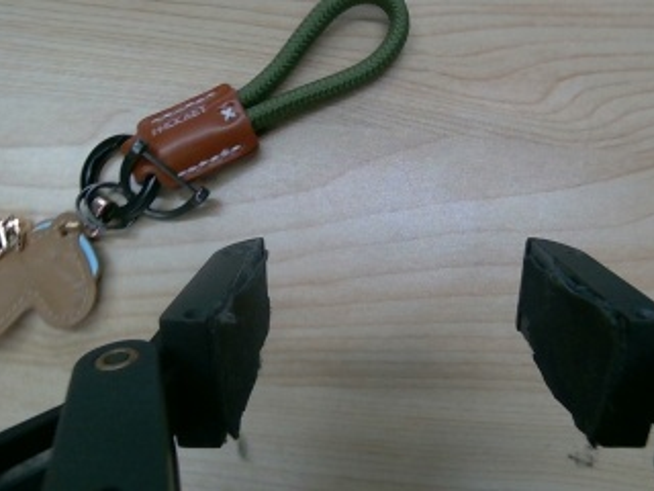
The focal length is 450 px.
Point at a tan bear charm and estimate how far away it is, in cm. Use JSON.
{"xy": [19, 281], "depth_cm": 13.6}
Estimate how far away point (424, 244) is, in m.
0.148
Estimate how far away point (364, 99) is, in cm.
15.3
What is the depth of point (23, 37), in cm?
14.9
